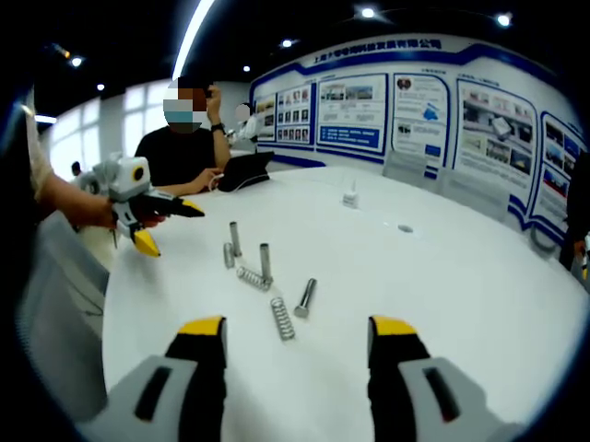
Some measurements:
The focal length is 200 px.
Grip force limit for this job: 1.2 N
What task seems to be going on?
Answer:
Small metal springs and pins seem to be set out for handling with grippers, perhaps for sorting or assembly.
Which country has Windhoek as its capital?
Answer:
Windhoek is the capital of Namibia.
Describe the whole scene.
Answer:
A wide-angle view shows a white table with small metal springs and pins on it, in a room with display panels along the wall. A person in a dark top and a face mask is at the far side with a dark tablet or laptop, and a hand at the left holds a white and black gripper with yellow tips. Two more yellow-tipped jaws reach in from the bottom edge.
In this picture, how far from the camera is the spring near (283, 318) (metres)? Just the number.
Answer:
0.20
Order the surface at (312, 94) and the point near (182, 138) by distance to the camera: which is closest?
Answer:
point near (182, 138)
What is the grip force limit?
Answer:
1.2 N
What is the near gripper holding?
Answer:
Nothing; its jaws are open and empty.
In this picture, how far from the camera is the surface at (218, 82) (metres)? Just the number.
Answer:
3.41
